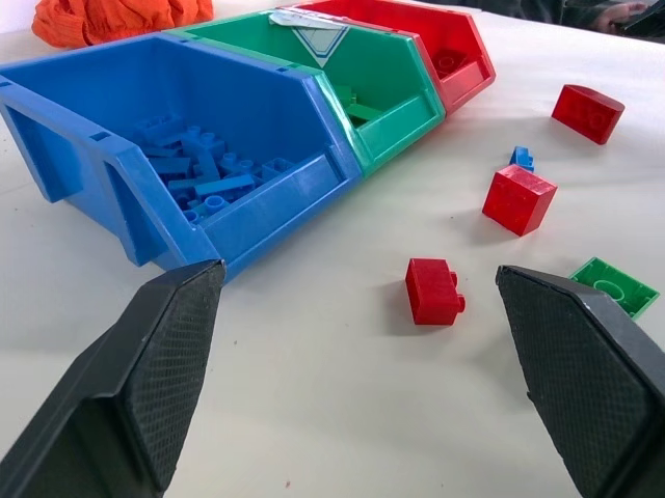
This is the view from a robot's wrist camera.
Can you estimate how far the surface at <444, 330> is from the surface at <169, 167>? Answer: 19.1 cm
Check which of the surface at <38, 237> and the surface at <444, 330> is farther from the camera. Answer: the surface at <38, 237>
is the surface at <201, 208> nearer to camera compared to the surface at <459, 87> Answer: yes
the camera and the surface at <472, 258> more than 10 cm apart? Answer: yes
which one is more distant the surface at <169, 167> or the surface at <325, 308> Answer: the surface at <169, 167>
